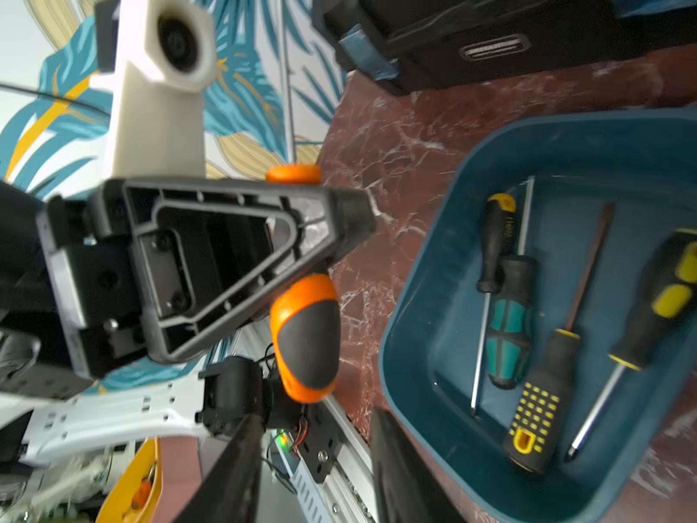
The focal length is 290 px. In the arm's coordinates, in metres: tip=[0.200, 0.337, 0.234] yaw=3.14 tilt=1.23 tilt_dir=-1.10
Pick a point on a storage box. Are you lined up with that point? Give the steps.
Storage box: pixel (408, 293)
Going straight down, the gripper lands at: (543, 437)
Gap right in the image ≈ -0.061 m
Gap up in the image ≈ 0.108 m
Image right, in the arm's axes = (cos(yaw), sin(yaw)) = (cos(3.14), sin(3.14)) = (-1.000, 0.002)
Image up, in the arm's axes = (-sin(yaw), cos(yaw)) = (-0.002, -1.000)
Move = gap right * image right + gap up * image up = -0.061 * (-1.000, 0.002) + 0.108 * (-0.002, -1.000) = (0.061, -0.108) m
Target = tip + move = (0.200, 0.337) + (0.061, -0.108) = (0.261, 0.229) m
Length of the move = sqrt(0.061^2 + (-0.108)^2) = 0.124 m
Lined up (within 0.02 m)? 0.124 >= 0.02, so no
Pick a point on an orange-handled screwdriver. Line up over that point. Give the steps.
Orange-handled screwdriver: pixel (306, 344)
Going straight down, the gripper lands at: (543, 437)
Gap right in the image ≈ 0.007 m, ignoring height (the point only appears left of the landing spot because of the viewpoint)
Gap up in the image ≈ 0.021 m
Image right, in the arm's axes = (cos(yaw), sin(yaw)) = (cos(3.14), sin(3.14)) = (-1.000, 0.002)
Image up, in the arm's axes = (-sin(yaw), cos(yaw)) = (-0.002, -1.000)
Move = gap right * image right + gap up * image up = 0.007 * (-1.000, 0.002) + 0.021 * (-0.002, -1.000) = (-0.007, -0.021) m
Target = tip + move = (0.200, 0.337) + (-0.007, -0.021) = (0.193, 0.316) m
Length of the move = sqrt((-0.007)^2 + (-0.021)^2) = 0.022 m
Lined up before moving (within 0.02 m)? 0.022 >= 0.02, so no
